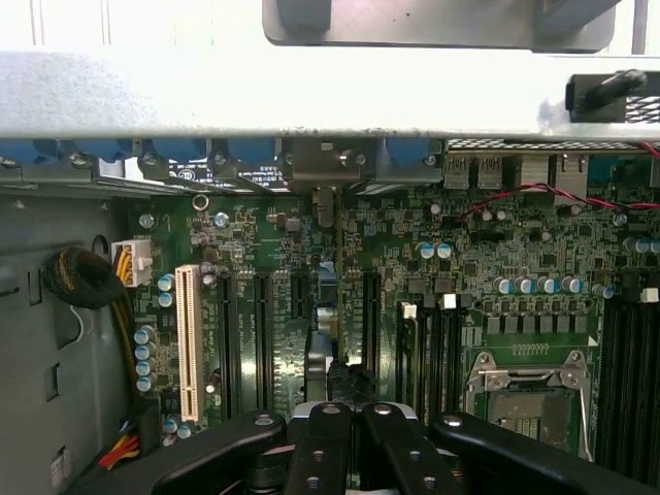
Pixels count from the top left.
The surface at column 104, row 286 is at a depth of eighteen centimetres.
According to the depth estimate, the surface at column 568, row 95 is eight centimetres from the camera.
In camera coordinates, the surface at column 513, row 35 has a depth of twenty-four centimetres.
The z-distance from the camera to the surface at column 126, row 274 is twenty centimetres.
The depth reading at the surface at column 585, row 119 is eight centimetres.
